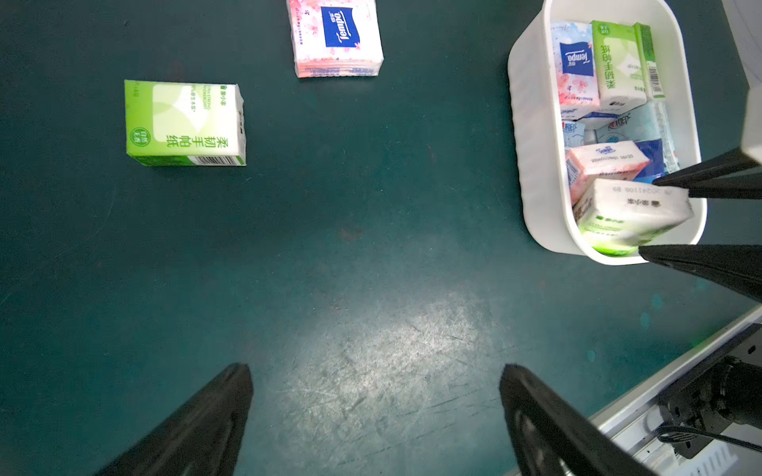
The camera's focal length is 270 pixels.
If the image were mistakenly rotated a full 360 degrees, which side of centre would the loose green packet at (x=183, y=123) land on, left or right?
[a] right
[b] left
[b]
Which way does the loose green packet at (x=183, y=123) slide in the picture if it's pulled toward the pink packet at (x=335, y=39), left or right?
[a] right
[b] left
[a]
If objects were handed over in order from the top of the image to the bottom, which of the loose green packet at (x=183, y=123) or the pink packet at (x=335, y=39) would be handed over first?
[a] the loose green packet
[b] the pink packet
[b]
